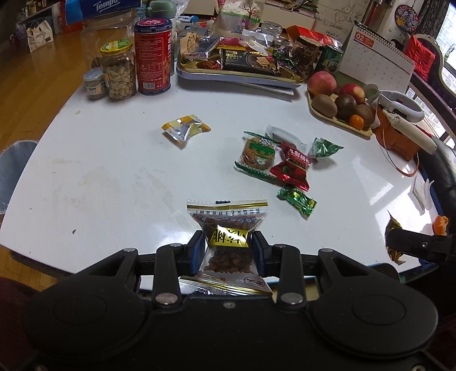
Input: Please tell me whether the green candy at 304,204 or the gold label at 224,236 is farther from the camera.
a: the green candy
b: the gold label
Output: a: the green candy
